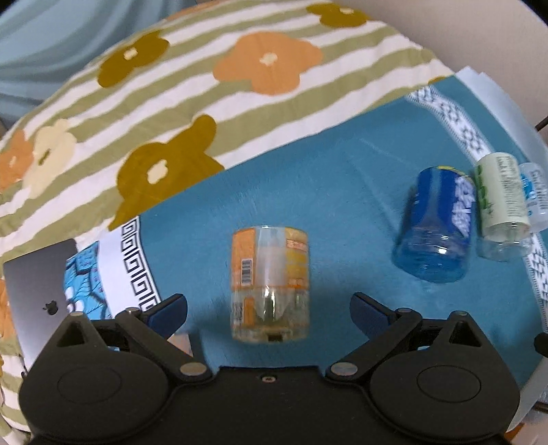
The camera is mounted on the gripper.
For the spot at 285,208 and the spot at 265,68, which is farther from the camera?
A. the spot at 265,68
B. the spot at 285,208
A.
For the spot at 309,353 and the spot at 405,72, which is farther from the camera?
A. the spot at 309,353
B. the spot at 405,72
B.
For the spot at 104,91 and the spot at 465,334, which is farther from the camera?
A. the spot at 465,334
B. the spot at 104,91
B.
